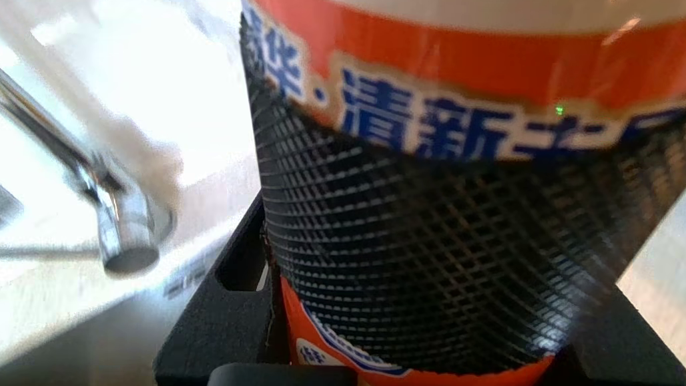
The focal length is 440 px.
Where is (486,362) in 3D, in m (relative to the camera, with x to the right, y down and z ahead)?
(0.024, 0.028, 0.070)

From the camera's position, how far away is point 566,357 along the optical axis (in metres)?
0.078

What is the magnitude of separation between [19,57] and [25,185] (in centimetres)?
13.6

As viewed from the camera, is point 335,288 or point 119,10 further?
point 119,10

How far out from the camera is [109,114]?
40.5 cm

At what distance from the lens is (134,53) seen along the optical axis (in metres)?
0.395

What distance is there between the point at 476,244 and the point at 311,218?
0.076 feet

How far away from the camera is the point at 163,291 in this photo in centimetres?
46.0

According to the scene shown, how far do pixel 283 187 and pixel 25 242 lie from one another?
519 millimetres

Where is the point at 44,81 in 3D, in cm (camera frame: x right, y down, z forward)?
(-24.9, -9.3, 36.5)

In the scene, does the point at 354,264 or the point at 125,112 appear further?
the point at 125,112

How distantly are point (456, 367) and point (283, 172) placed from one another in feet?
0.140

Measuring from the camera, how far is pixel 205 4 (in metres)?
0.399

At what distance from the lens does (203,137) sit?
0.473m

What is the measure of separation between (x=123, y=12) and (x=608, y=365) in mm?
423

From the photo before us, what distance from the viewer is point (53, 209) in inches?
17.92

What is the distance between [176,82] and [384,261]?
0.422 metres

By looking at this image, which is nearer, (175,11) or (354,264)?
(354,264)

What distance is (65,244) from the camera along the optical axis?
0.484m

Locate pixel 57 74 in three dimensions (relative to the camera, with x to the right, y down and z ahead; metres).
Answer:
(-0.241, -0.100, 0.368)

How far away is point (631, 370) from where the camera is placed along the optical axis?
0.075 m
